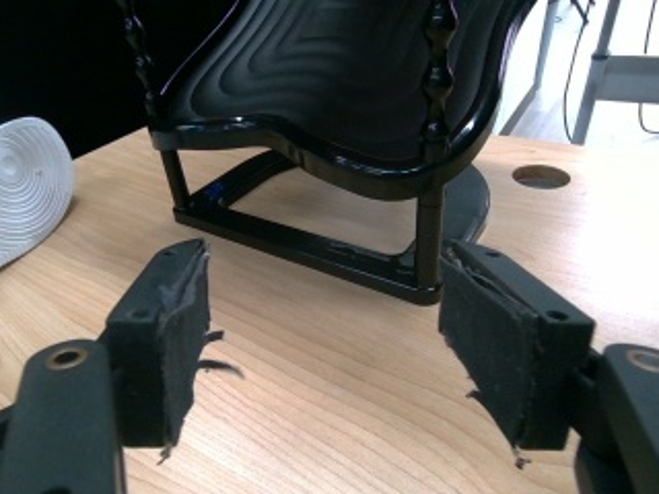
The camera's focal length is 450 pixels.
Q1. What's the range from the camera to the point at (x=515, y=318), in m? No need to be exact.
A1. 0.08

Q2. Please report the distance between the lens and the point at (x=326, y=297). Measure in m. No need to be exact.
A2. 0.33

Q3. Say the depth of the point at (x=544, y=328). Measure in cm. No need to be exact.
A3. 7

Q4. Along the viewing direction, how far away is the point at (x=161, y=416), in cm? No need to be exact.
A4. 7

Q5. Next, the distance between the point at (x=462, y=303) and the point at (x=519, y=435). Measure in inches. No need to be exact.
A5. 1

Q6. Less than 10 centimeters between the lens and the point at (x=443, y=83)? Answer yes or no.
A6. no

